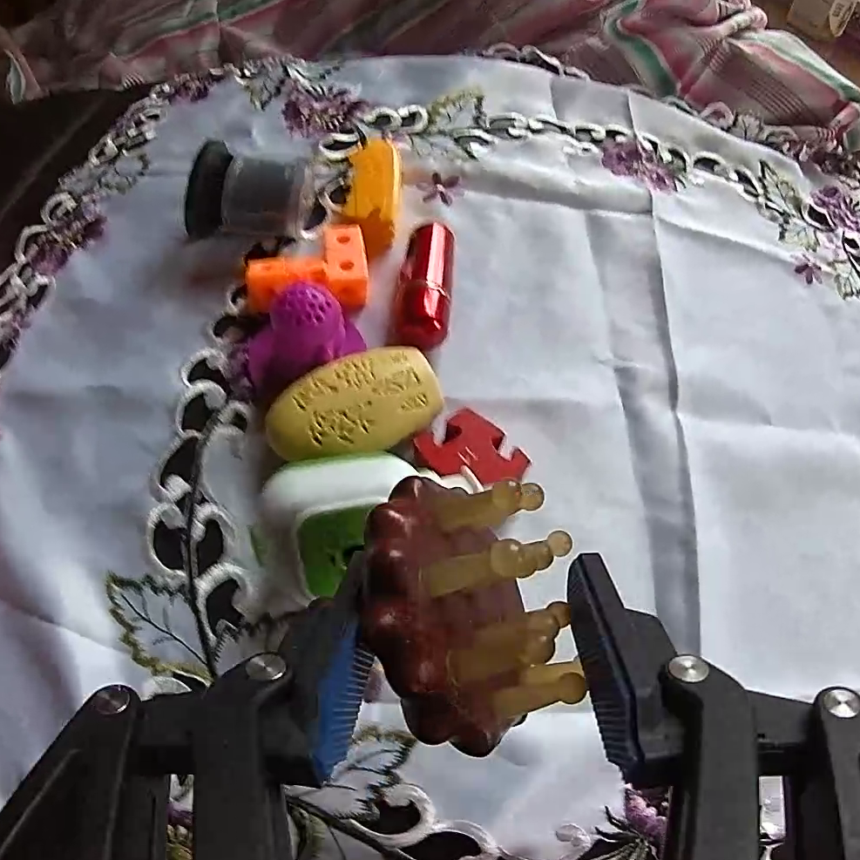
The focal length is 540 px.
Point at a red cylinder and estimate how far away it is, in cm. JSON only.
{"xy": [426, 275], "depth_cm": 24.9}
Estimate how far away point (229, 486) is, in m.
0.210
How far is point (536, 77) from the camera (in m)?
0.375
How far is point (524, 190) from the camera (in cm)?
31.5
